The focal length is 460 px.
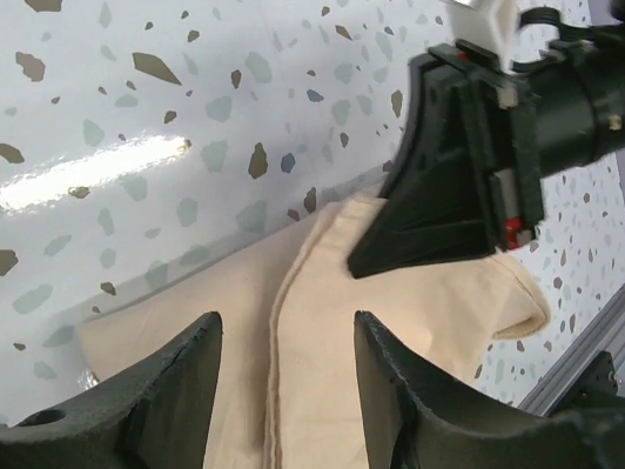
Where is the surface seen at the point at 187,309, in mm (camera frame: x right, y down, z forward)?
(-72, 43, 264)

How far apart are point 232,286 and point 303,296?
4.5 centimetres

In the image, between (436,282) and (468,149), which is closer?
(468,149)

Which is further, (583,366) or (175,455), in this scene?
(583,366)

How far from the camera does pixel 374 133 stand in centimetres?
39.8

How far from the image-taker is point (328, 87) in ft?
1.214

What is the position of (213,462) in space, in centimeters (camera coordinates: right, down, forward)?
(-5.6, 12.8, 25.4)

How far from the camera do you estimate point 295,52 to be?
13.85 inches

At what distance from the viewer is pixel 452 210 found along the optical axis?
235mm

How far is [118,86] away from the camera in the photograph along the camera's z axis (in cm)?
27.8

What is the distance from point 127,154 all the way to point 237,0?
138 mm

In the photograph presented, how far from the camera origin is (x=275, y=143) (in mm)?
342

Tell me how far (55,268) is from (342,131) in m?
0.233

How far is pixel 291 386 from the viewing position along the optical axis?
0.262 meters

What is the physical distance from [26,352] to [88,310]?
0.123 ft

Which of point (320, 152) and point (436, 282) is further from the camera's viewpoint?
point (320, 152)

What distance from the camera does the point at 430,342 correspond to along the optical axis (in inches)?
12.52

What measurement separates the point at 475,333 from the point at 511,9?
0.673ft

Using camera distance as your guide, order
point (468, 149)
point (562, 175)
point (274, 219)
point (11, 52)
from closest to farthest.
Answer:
1. point (468, 149)
2. point (11, 52)
3. point (274, 219)
4. point (562, 175)

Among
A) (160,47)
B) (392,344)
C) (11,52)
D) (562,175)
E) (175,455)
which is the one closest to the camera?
(175,455)

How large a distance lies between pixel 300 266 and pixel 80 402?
186 mm

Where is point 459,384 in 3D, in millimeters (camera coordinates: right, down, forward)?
(29, 29, 88)

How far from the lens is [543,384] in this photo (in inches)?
21.90
